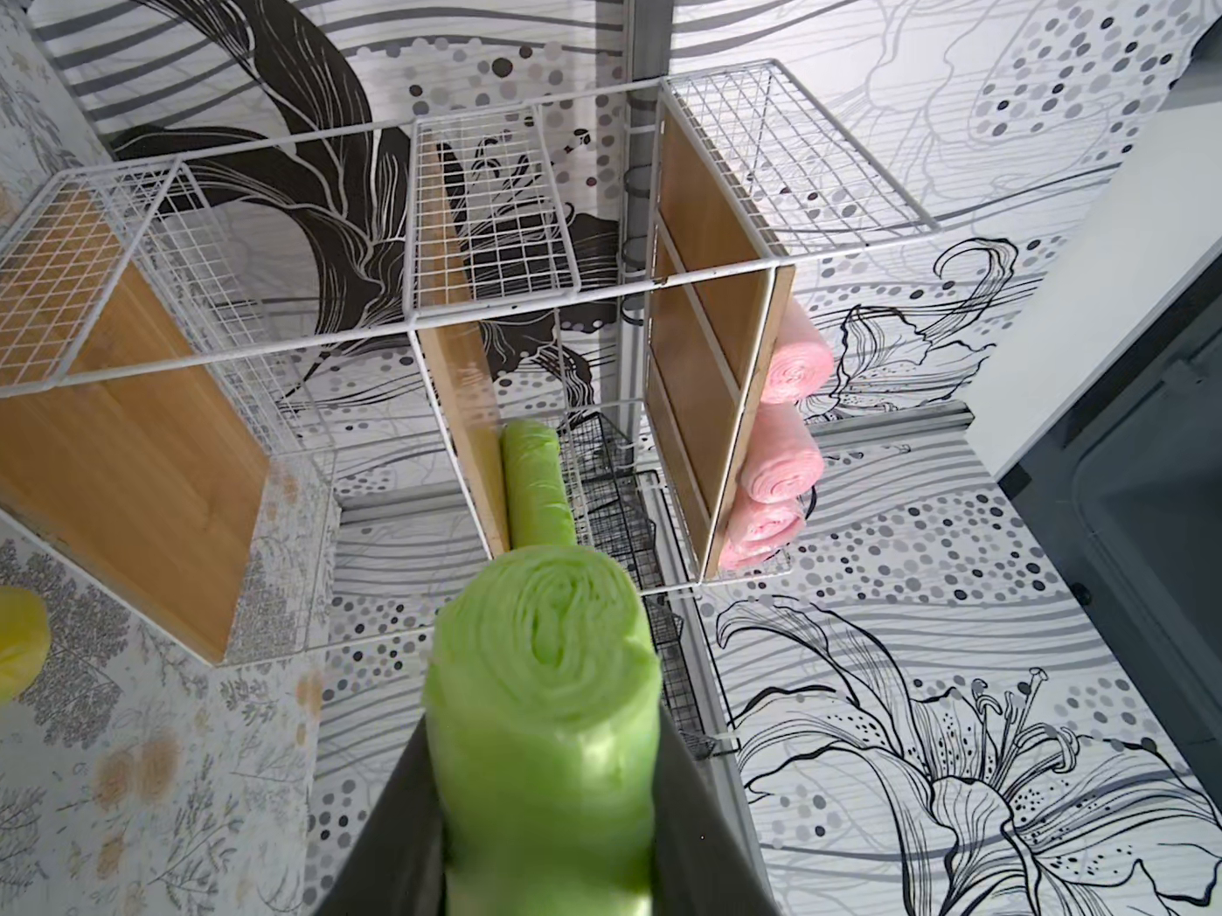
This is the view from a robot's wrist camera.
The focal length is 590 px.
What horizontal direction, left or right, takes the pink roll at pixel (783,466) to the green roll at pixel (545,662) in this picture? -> Left
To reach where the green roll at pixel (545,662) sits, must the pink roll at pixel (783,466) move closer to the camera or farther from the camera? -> Closer
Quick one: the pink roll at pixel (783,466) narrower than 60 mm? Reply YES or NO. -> YES
